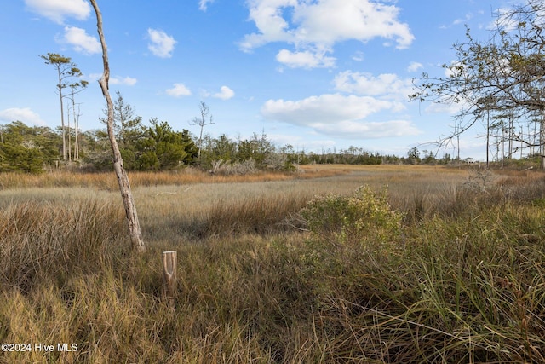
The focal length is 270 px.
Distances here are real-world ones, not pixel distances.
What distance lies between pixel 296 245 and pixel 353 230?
0.86 meters

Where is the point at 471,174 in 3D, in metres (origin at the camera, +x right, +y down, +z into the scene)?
(8.34, -0.32, 11.48)

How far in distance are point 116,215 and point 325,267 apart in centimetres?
440

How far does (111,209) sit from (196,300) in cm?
376

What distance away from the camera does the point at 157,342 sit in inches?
77.9

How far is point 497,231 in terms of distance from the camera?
9.63 ft

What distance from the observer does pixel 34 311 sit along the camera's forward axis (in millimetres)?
2227

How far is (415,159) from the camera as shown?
74250 mm

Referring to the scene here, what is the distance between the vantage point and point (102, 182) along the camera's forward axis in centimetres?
1388

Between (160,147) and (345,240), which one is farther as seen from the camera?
(160,147)

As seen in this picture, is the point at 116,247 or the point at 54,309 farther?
the point at 116,247

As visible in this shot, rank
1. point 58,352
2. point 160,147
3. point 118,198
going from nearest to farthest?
1. point 58,352
2. point 118,198
3. point 160,147

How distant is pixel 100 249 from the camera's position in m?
3.63

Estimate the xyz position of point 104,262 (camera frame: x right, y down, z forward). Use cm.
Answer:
(-206, 98, 335)

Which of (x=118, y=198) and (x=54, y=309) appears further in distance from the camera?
(x=118, y=198)

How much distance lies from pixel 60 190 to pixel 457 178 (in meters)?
24.3

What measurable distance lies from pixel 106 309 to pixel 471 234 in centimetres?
339

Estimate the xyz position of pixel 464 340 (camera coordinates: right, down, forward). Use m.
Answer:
(1.05, 0.87, 1.50)

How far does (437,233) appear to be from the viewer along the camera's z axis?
3082mm

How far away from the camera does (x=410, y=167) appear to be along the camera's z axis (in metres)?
54.2

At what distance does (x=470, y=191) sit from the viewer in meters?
8.47

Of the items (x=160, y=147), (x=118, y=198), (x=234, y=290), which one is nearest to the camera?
(x=234, y=290)

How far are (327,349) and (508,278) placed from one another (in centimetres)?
144
